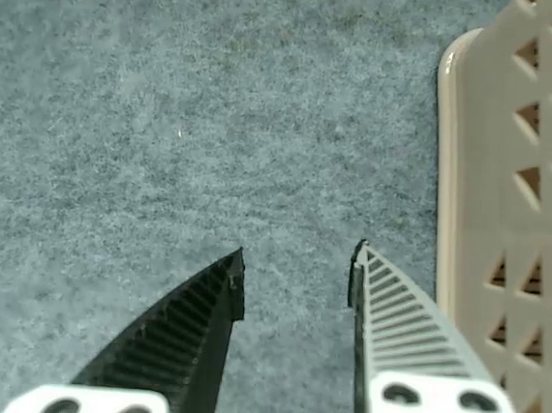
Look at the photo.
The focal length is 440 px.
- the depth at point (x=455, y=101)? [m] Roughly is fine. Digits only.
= 0.15
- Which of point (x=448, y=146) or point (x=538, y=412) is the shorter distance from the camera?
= point (x=538, y=412)
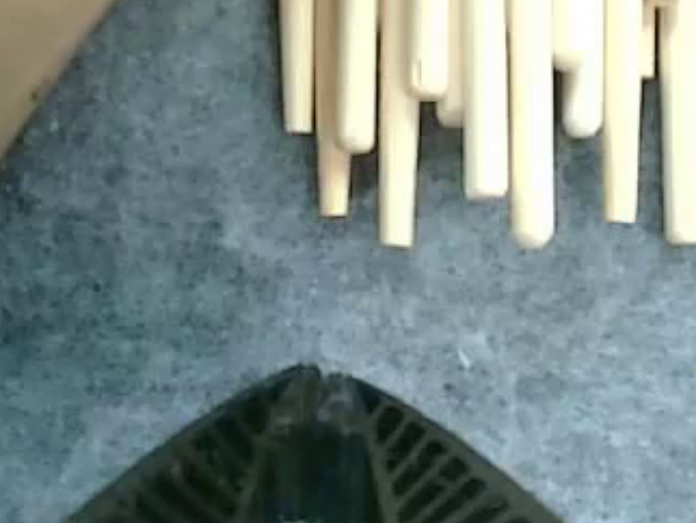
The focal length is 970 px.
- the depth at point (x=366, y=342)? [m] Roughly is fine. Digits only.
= 0.15
